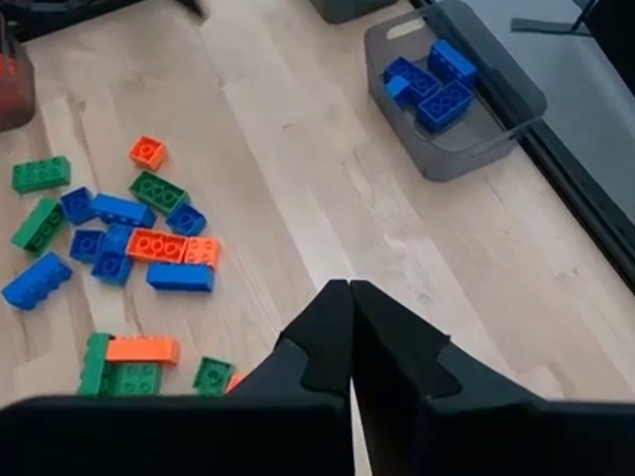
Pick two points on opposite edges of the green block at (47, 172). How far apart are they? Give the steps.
Real span ≈ 7.0 cm
Edge pixels: (12, 180), (70, 168)
Span in the image = √((70 − 12)² + (180 − 168)²) = 59 px
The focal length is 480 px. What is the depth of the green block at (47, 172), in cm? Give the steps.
Depth = focal length × real span ÷ span in the image = 480 × 7.0 ÷ 59 = 56.9 cm
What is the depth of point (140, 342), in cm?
47.3
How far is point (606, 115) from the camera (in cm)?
155.1
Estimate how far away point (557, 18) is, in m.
1.753
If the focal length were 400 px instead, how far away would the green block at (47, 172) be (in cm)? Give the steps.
Depth = focal length × real span ÷ span in the image = 400 × 7.0 ÷ 59 = 47.5 cm
